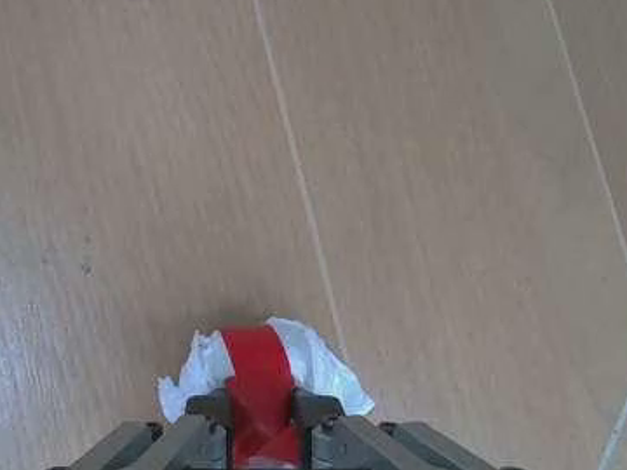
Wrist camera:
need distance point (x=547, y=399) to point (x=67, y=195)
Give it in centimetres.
21.2 centimetres
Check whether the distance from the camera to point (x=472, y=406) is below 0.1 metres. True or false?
false
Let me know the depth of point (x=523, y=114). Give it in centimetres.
31.8 centimetres
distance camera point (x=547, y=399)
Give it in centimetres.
29.5 centimetres
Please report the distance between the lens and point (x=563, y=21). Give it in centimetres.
33.5 centimetres
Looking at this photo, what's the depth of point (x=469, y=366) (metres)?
0.287 metres
